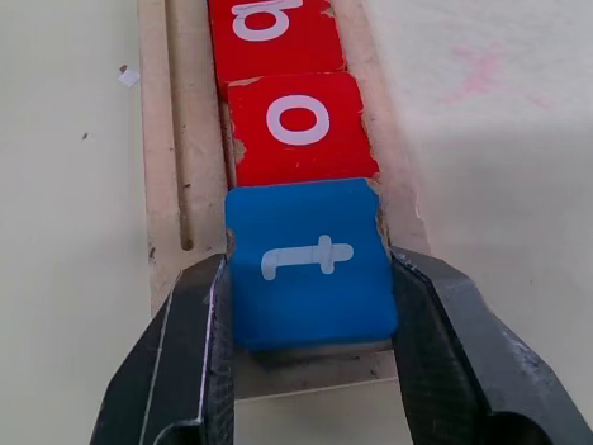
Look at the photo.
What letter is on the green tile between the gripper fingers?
The tile between the fingers is blue, not green, and it shows a letter t turned on its side.
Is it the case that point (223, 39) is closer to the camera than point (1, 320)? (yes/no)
no
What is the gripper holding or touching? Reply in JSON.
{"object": "blue letter tile"}
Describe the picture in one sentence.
A dark two-fingered gripper is positioned around a blue letter tile in a narrow tray, with red letter tiles lined up behind it on a pale surface.
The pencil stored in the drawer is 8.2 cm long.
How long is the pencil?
8.2 cm
